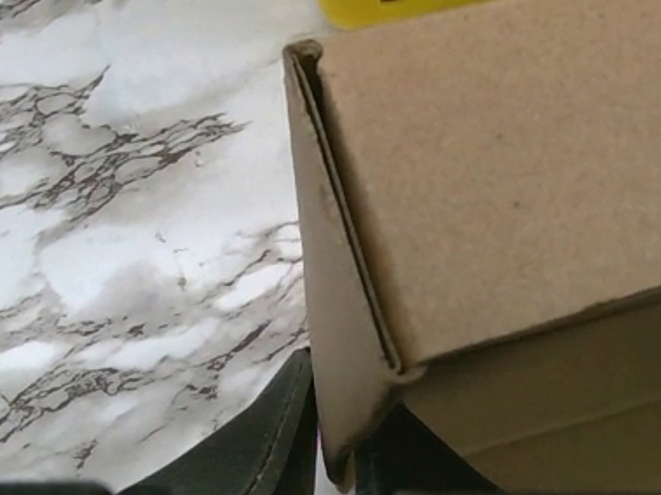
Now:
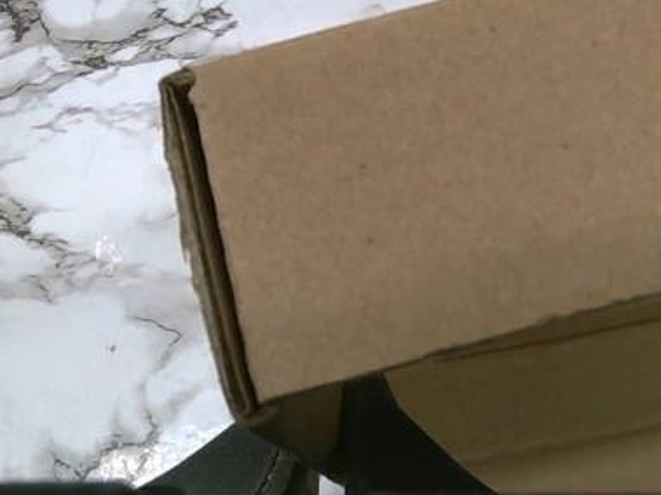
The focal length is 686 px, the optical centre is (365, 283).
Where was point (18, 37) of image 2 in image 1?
out of view
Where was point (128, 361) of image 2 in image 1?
out of view
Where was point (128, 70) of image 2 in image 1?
out of view
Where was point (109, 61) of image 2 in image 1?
out of view
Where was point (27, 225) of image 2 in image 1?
out of view
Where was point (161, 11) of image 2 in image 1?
out of view
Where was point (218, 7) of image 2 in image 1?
out of view
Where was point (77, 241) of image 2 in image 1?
out of view
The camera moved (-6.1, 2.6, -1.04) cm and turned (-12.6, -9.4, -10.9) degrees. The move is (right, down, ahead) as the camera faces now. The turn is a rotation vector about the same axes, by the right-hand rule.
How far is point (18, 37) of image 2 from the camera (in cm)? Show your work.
In image 1: out of view, so can't triangulate
Estimated depth ≈ 22.9 cm
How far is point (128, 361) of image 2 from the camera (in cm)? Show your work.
In image 1: out of view, so can't triangulate
Estimated depth ≈ 19.3 cm
